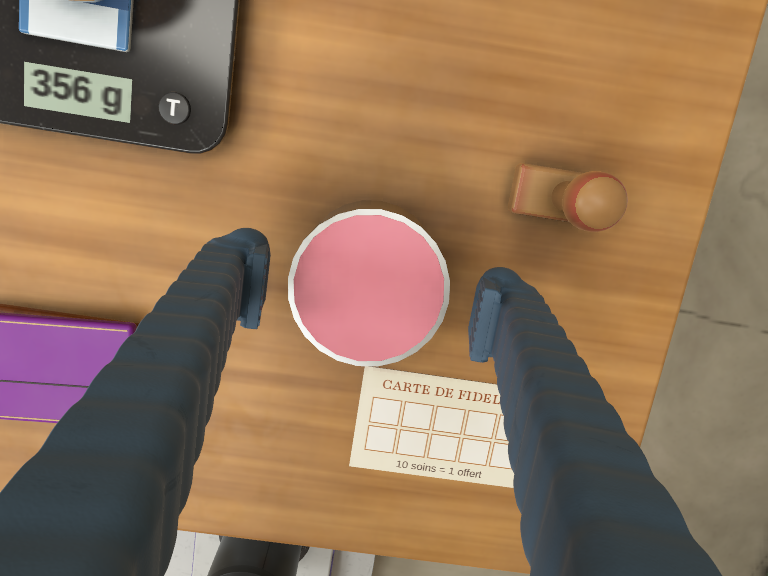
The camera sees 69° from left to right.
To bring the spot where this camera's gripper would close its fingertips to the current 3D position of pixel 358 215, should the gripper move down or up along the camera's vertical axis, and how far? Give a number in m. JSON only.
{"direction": "up", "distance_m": 0.041}

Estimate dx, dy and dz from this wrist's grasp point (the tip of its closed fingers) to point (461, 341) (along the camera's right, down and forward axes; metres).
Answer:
(0.059, 0.033, 0.070)

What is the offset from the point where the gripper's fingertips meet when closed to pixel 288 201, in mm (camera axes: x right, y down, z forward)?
(-53, -57, 47)

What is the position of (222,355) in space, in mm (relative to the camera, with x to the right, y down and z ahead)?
(-54, 23, 185)

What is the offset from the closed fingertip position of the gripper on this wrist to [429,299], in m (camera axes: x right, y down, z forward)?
(0.032, 0.004, -0.002)

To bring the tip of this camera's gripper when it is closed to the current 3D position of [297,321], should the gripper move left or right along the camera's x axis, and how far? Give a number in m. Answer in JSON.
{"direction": "left", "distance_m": 0.040}

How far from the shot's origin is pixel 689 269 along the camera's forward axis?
364 millimetres

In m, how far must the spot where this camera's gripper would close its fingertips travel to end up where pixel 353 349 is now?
0.03

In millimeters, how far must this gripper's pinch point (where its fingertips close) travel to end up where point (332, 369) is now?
94

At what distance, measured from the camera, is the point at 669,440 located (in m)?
1.40

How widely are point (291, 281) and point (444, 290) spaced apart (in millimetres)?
83

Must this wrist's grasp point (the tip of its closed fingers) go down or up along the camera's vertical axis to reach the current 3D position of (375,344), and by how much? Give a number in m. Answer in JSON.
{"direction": "down", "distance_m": 0.029}

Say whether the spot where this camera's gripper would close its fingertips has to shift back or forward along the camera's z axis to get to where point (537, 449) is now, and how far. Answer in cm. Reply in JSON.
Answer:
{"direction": "back", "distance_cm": 16.8}

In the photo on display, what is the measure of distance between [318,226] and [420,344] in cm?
8.5

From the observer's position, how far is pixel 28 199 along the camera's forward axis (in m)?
0.35

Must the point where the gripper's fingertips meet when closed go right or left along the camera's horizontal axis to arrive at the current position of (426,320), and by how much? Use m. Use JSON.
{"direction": "right", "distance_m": 0.030}

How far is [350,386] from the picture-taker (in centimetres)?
37.9

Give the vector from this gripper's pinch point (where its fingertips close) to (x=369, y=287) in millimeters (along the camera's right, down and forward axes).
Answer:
(-1, -3, -4)

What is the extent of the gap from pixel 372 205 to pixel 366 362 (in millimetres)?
88

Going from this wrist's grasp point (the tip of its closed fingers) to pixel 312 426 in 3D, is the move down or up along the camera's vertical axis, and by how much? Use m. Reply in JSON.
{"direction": "down", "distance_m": 0.094}
